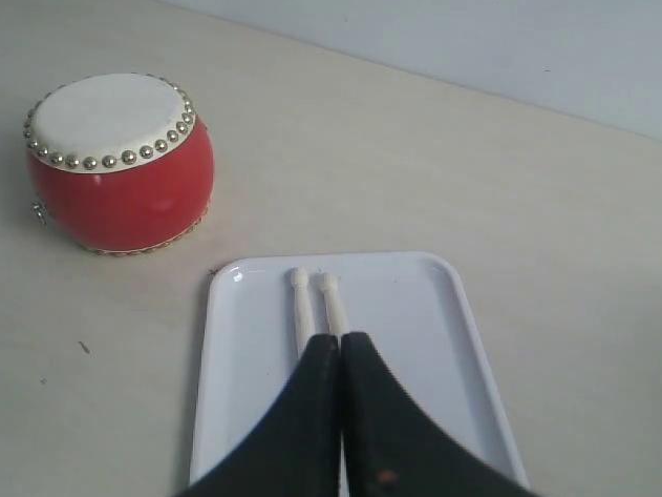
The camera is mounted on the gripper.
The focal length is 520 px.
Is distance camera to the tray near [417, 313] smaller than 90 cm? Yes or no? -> yes
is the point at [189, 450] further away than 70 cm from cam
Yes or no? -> no
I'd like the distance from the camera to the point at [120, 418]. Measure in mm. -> 341 mm
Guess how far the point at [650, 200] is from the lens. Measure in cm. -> 49.7 cm
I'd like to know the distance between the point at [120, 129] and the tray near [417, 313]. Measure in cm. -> 25.8 cm
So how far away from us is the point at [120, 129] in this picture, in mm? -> 371 mm
